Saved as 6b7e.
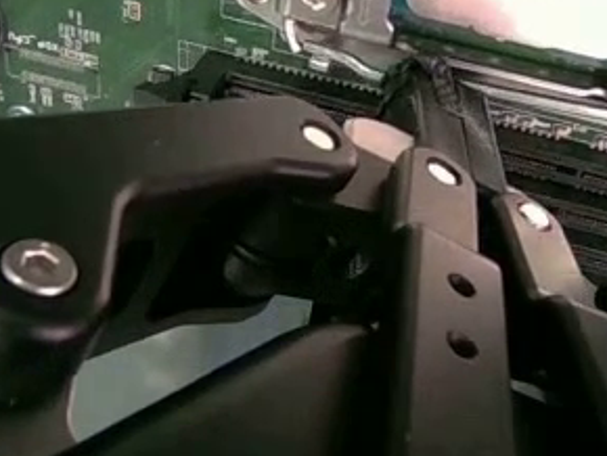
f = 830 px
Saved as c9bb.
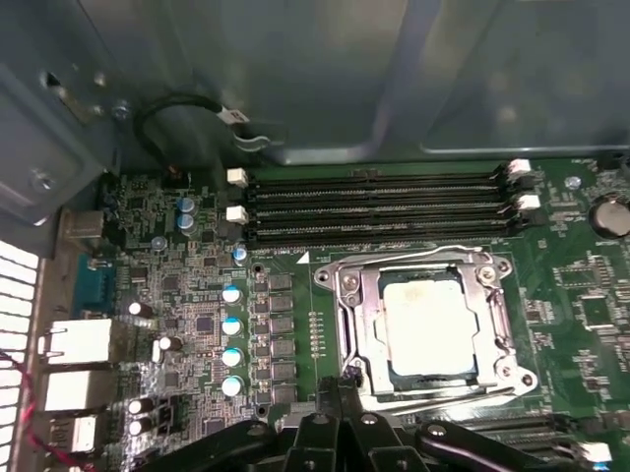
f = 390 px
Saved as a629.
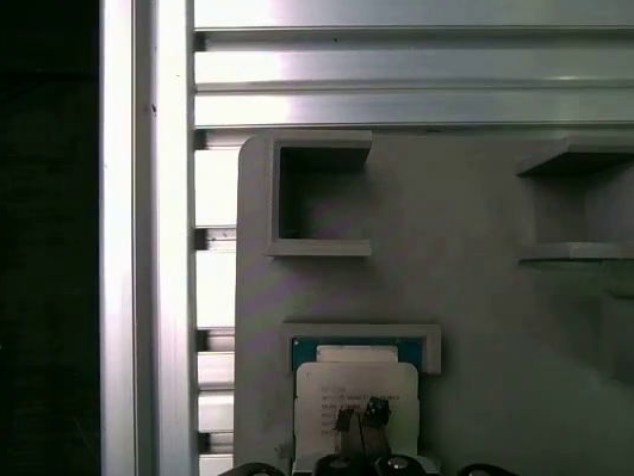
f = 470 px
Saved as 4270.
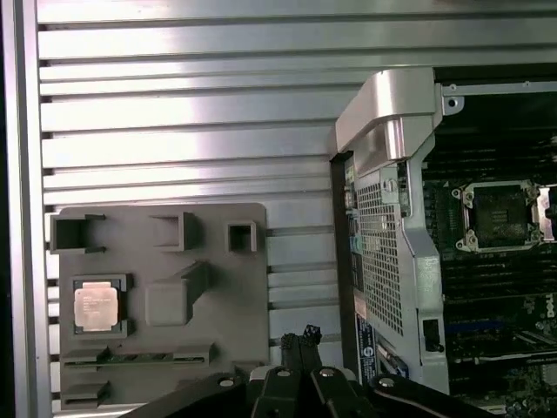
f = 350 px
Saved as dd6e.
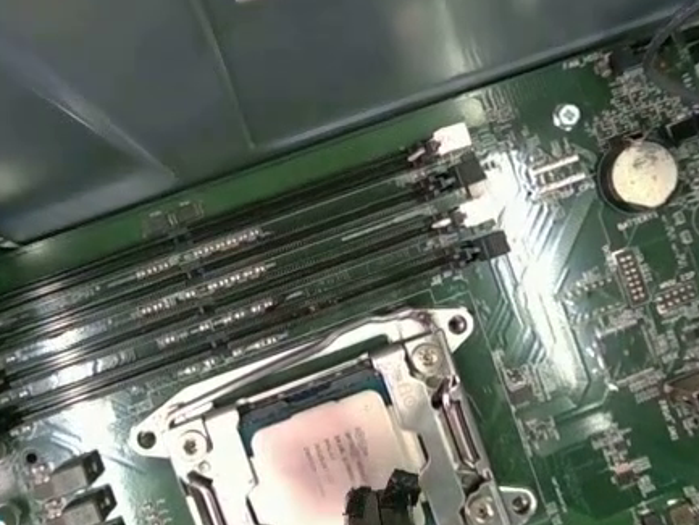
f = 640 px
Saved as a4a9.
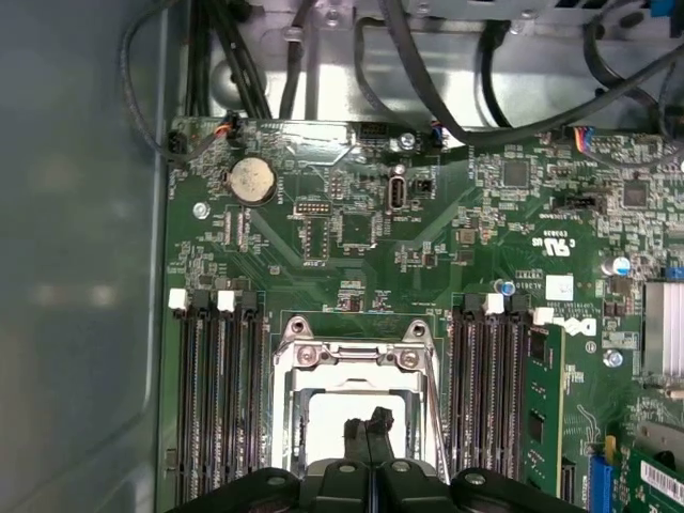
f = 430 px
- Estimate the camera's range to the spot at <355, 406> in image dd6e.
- 17.8 centimeters
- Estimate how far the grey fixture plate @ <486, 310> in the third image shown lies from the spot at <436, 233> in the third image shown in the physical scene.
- 3.5 centimeters
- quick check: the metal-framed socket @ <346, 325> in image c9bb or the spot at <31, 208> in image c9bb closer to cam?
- The spot at <31, 208> in image c9bb
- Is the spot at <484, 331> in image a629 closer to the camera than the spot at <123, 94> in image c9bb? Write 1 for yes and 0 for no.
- 0
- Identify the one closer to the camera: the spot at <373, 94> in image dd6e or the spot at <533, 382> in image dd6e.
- The spot at <373, 94> in image dd6e
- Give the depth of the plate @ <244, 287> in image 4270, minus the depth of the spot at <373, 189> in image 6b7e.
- 25.1 centimeters
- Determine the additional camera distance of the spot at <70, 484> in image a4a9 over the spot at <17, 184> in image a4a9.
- 2.6 centimeters
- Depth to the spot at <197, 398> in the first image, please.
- 7.7 centimeters
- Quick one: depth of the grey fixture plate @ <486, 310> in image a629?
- 17.9 centimeters
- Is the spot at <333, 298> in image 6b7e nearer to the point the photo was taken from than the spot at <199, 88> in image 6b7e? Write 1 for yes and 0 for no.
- 1
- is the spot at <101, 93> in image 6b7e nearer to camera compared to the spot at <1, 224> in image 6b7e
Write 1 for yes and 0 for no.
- 0
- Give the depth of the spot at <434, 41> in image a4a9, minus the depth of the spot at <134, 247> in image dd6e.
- 3.6 centimeters
